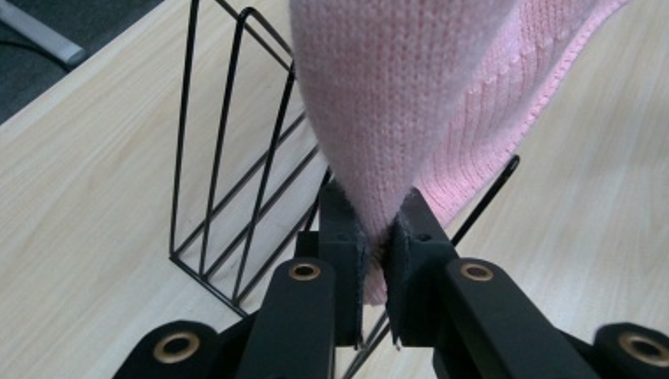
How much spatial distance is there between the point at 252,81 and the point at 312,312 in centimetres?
34.9

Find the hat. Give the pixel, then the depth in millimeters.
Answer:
[418, 81], 66 millimeters

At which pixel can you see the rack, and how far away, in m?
[231, 168], 0.335 m

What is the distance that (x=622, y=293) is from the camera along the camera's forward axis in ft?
0.979

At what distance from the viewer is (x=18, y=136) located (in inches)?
13.44

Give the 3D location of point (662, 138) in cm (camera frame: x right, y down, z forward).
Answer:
(31.5, -4.9, 36.4)

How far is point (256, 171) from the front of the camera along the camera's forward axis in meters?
0.333

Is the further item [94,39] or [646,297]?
[94,39]

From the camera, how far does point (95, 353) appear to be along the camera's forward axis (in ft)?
0.875

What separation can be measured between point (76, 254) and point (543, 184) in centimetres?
39.4

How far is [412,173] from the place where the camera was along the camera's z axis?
83 mm

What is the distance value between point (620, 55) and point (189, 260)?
1.576 feet

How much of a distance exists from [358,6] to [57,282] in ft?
1.076

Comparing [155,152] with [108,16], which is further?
[108,16]

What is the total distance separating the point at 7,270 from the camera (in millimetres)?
291

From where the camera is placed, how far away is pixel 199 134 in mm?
349

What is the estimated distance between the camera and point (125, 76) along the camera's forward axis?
0.374 meters

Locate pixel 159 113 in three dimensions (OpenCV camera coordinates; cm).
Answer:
(-16.5, -7.1, 35.7)

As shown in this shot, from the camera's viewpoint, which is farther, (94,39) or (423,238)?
(94,39)
